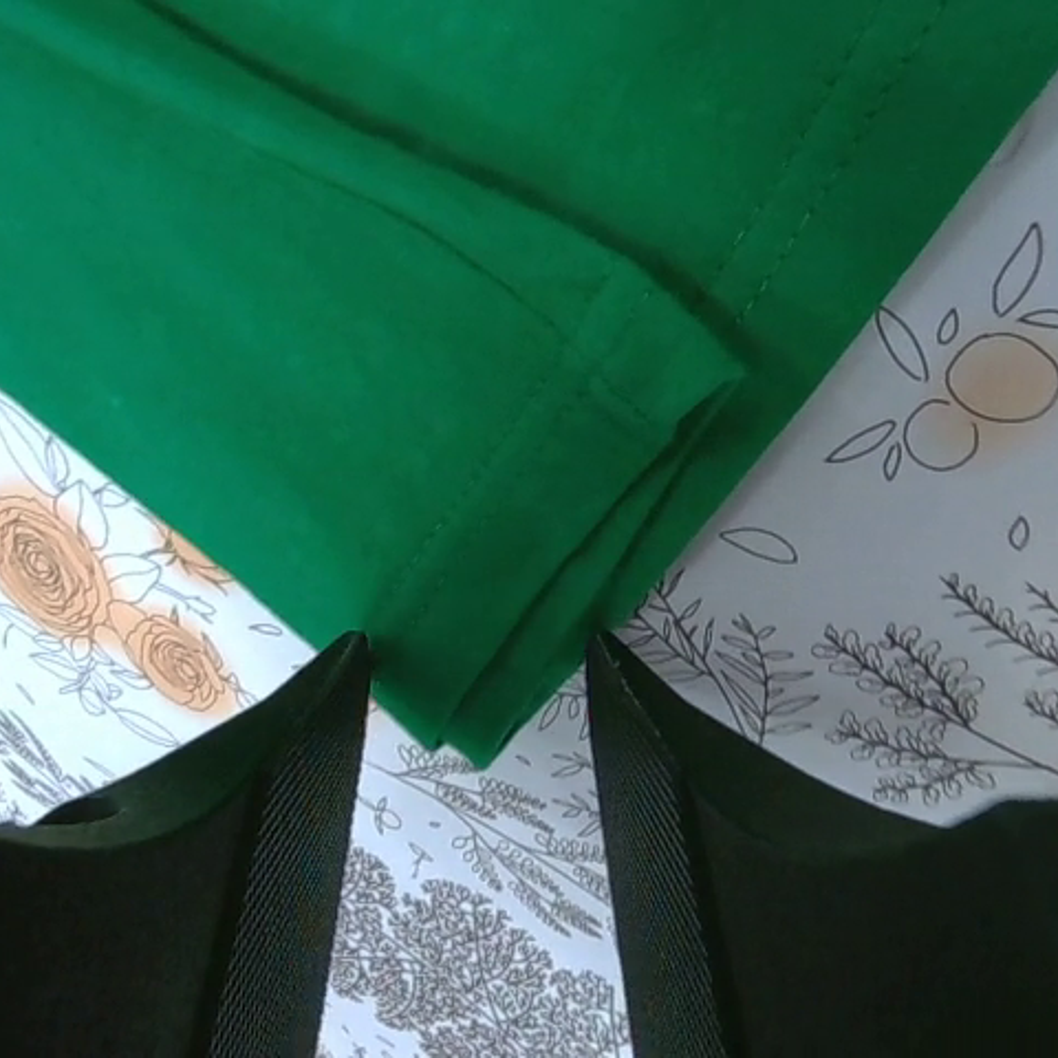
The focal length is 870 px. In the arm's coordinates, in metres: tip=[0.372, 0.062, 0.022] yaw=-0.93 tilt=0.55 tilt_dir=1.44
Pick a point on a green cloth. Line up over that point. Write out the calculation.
Green cloth: pixel (430, 298)
Going straight down, the gripper lands at: (478, 646)
Gap right in the picture ≈ -0.011 m
Gap up in the picture ≈ 0.058 m
Picture right, in the arm's axes = (cos(yaw), sin(yaw)) = (cos(-0.93), sin(-0.93)) = (0.598, -0.802)
Picture up, in the arm's axes = (-sin(yaw), cos(yaw)) = (0.802, 0.598)
Move = gap right × picture right + gap up × picture up = -0.011 × (0.598, -0.802) + 0.058 × (0.802, 0.598) = (0.040, 0.044) m
Target = tip + move = (0.372, 0.062) + (0.040, 0.044) = (0.412, 0.106) m
Length of the move = √(0.040² + 0.044²) = 0.059 m
Lined up already (within 0.02 m)? 0.059 ≥ 0.02, so no
